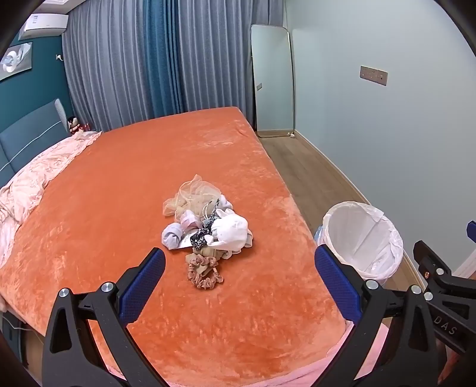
[INFO] the white cloth at (172, 233) range from camera: 412 mm.
[INFO] required jaw opening for the white cloth at (172, 233): 49 mm.
[INFO] measured distance the orange plush bed cover at (273, 319) to the white cloth at (172, 233): 295 mm.
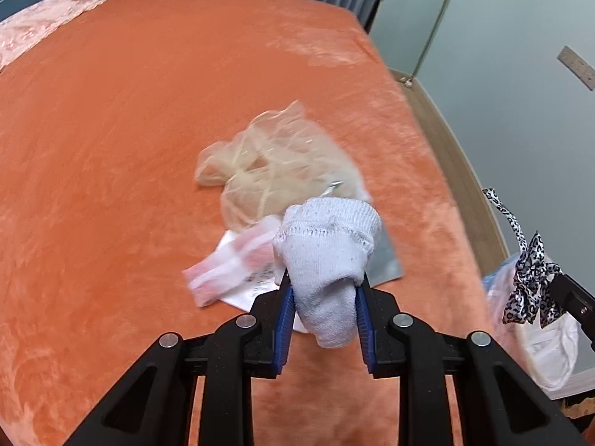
[INFO] the white sock range from camera: 108 mm.
[INFO] measured distance the white sock at (326, 239) to the ribbon at (530, 296): 157 mm.
